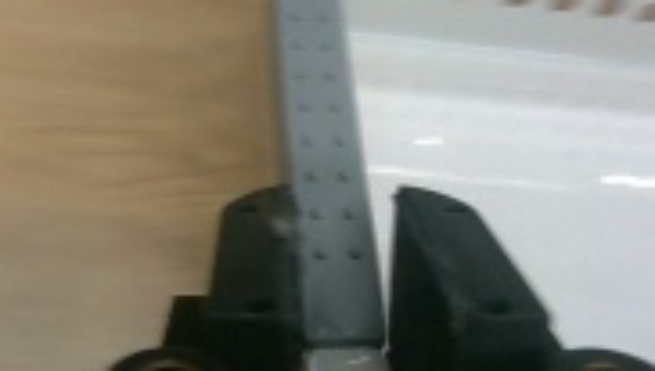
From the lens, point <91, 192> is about 19 cm away.
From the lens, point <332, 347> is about 9 cm away.
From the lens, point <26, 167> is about 19 cm away.
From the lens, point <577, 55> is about 25 cm away.
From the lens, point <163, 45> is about 22 cm away.
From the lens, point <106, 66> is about 21 cm away.
